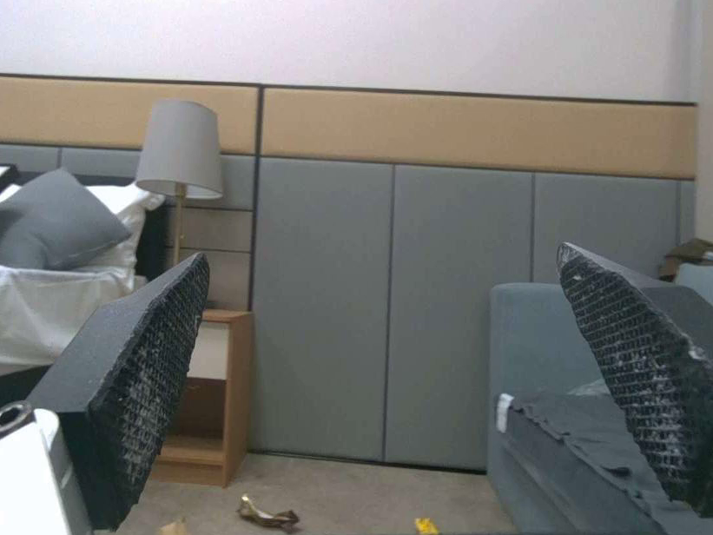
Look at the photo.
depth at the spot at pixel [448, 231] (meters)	1.63
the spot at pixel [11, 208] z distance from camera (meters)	1.29
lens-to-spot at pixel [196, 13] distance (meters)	1.77
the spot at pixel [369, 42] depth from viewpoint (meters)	1.71
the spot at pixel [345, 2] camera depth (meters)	1.73
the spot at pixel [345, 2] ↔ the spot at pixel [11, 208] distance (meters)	1.31
